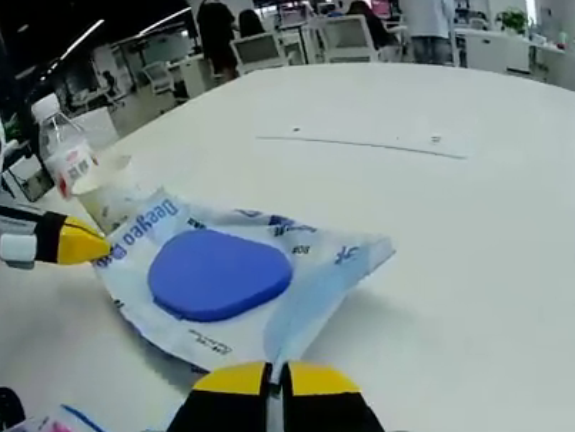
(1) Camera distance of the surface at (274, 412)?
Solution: 130 millimeters
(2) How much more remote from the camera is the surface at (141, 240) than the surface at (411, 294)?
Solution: 57 millimeters
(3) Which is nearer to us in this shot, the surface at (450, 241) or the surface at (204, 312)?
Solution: the surface at (204, 312)
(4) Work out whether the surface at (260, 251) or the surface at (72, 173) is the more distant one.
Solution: the surface at (72, 173)
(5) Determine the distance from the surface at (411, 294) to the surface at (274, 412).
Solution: 109 millimeters
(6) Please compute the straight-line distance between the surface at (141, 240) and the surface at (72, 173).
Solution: 125 millimeters
